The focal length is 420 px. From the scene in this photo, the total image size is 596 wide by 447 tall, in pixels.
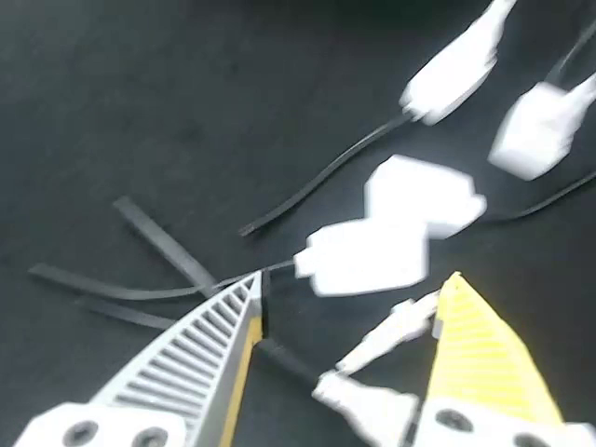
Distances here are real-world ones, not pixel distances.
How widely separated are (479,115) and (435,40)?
6.8 cm

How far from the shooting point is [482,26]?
260mm

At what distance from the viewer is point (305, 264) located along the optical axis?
197mm

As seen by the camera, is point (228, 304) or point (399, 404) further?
point (399, 404)

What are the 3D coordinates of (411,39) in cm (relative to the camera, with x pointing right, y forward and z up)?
(8.5, 29.6, 12.5)

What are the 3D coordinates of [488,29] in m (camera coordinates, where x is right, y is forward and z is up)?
(0.122, 0.259, 0.116)

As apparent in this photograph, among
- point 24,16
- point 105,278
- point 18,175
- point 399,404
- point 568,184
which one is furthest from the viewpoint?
point 24,16

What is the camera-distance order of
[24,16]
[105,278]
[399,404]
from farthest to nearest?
1. [24,16]
2. [105,278]
3. [399,404]

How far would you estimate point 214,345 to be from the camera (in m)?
0.099

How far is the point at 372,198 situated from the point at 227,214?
0.076m

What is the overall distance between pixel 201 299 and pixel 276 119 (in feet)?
0.381

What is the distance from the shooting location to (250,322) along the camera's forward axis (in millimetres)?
114

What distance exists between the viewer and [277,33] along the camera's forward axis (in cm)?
28.8

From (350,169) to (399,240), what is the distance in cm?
6.3

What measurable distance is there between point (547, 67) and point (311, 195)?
0.200m

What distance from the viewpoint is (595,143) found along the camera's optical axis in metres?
0.267

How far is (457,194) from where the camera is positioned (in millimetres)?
220

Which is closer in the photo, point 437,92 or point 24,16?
point 437,92

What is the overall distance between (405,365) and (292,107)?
0.520 ft

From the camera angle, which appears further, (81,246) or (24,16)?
(24,16)

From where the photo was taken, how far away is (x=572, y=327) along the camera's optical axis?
0.212 m

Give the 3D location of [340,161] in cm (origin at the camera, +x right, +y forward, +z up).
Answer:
(3.0, 24.3, 3.3)

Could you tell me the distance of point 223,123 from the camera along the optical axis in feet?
0.820
